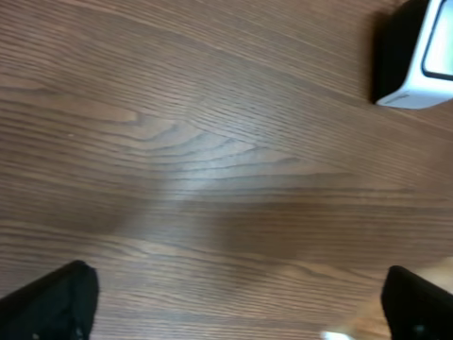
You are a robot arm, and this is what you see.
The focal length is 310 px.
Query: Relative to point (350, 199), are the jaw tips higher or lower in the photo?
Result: lower
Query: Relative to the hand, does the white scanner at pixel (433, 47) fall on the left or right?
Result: right
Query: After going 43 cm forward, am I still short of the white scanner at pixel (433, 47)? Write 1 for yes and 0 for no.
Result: 0
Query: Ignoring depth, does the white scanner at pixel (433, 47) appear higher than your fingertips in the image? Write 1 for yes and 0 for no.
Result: 1
